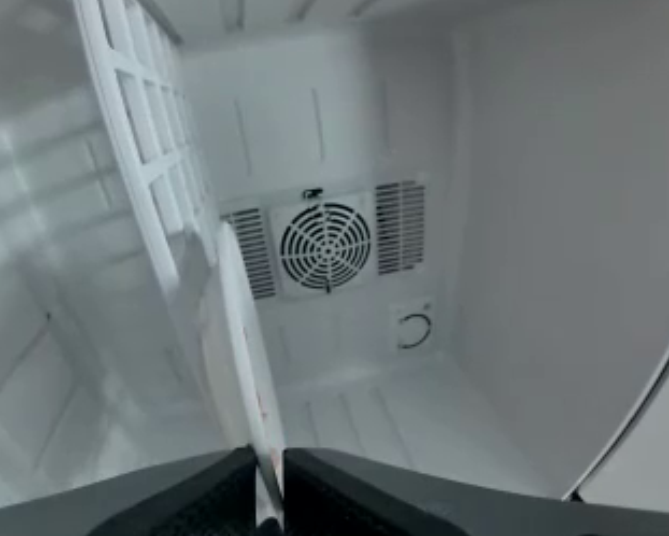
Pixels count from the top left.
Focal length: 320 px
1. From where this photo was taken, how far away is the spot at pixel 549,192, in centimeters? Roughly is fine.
21 cm
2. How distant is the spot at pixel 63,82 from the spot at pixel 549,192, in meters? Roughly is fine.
0.35 m
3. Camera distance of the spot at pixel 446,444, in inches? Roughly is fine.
11 in
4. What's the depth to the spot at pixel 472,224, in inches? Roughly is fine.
12 in
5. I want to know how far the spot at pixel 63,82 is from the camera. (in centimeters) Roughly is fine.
17 cm
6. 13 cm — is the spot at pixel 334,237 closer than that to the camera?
no
